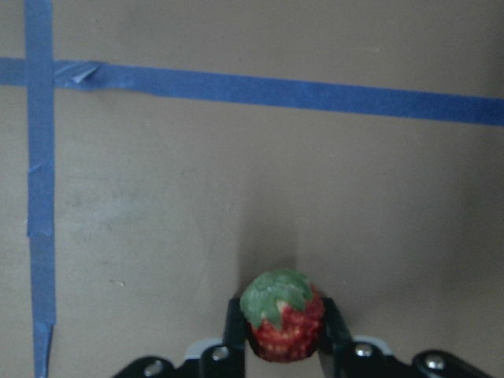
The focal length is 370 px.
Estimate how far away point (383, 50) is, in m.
0.13
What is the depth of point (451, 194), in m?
0.14
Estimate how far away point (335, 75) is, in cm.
13.4
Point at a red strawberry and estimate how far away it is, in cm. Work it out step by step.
Pixel: (282, 306)
Endpoints: (273, 271), (295, 360)
Size in the image = √((295 − 273)² + (360 − 271)²) = 92 px
True size ≈ 3.2 cm
Distance from the camera = focal length × true size ÷ size in the image = 370 × 3.2 ÷ 92 = 12.9 cm
